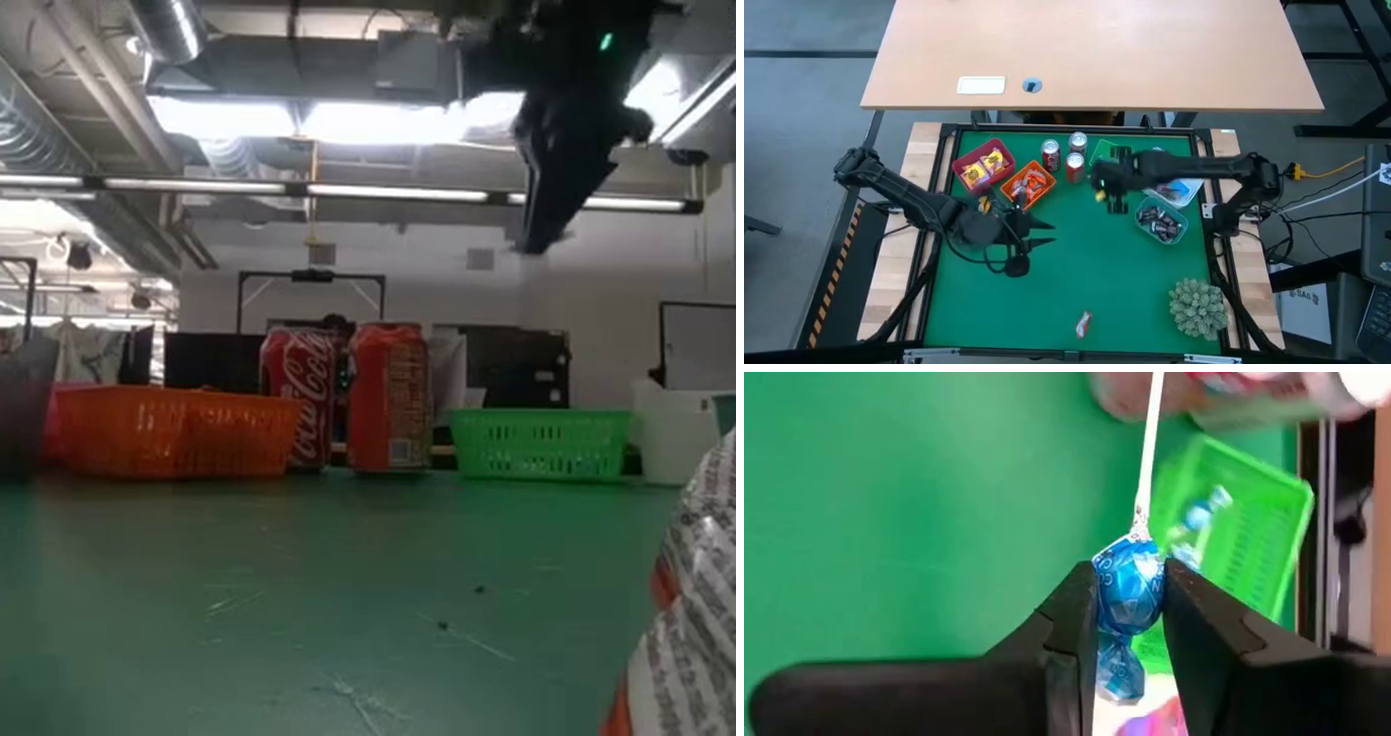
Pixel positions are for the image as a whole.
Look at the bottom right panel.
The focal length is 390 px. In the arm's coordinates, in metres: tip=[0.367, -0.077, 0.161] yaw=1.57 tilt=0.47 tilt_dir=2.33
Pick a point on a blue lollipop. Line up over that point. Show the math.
Blue lollipop: at (1127, 585)
Spot straight below the gripper: (1125, 585)
Offset right in the picture ≈ -0.005 m
Offset up in the picture ≈ 0.004 m
Picture right, in the arm's axes = (cos(yaw), sin(yaw)) = (cos(1.57), sin(1.57)) = (0.001, 1.000)
Picture up, in the arm's axes = (-sin(yaw), cos(yaw)) = (-1.000, 0.001)
Move = offset right × picture right + offset up × picture up = -0.005 × (0.001, 1.000) + 0.004 × (-1.000, 0.001) = (-0.004, -0.005) m
Goal = tip + move = (0.367, -0.077) + (-0.004, -0.005) = (0.363, -0.082) m
Distance to move = √((-0.004)² + (-0.005)²) = 0.006 m
Lined up before the move (within 0.02 m)? 0.006 < 0.02, so yes
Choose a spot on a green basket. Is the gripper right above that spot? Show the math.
Green basket: at (1232, 545)
Spot straight below the gripper: (1125, 585)
Offset right in the picture ≈ 0.178 m
Offset up in the picture ≈ -0.011 m (measured in the arm's xy plane; from this camera angle, the point appears above the landing spot)
Picture right, in the arm's axes = (cos(yaw), sin(yaw)) = (cos(1.57), sin(1.57)) = (0.001, 1.000)
Picture up, in the arm's axes = (-sin(yaw), cos(yaw)) = (-1.000, 0.001)
Move = offset right × picture right + offset up × picture up = 0.178 × (0.001, 1.000) + (-0.011) × (-1.000, 0.001) = (0.011, 0.178) m
Goal = tip + move = (0.367, -0.077) + (0.011, 0.178) = (0.378, 0.101) m
Distance to move = √(0.011² + 0.178²) = 0.178 m
Lined up (within 0.02 m)? 0.178 ≥ 0.02, so no
